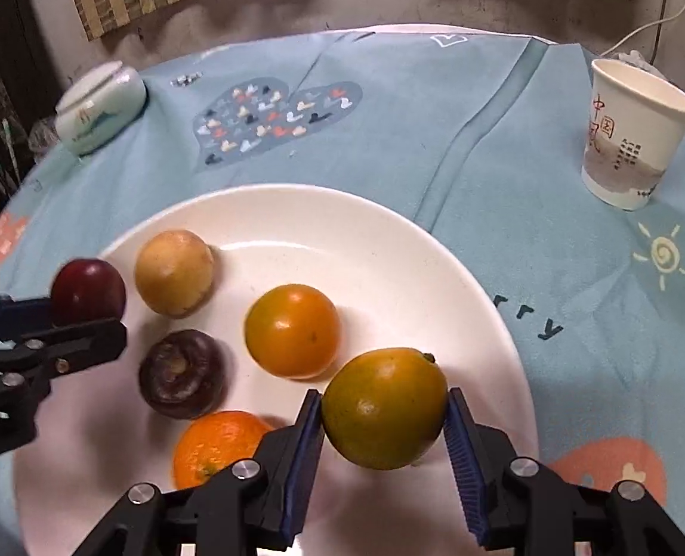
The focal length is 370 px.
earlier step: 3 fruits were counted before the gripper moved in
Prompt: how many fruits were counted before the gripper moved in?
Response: 3 fruits were counted.

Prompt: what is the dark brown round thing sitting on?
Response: it's sitting on the white plate.

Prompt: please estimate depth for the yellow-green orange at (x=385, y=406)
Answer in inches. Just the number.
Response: 3.8

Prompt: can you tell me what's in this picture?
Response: black robot grippers are holding a greenish-orange fruit and a dark red round fruit over a white plate with more round items on it, with a paper cup and a small lidded jar on the table behind.

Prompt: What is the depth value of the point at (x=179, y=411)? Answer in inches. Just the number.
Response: 5.5

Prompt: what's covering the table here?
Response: a light blue tablecloth with printed cartoon-like patterns covers it.

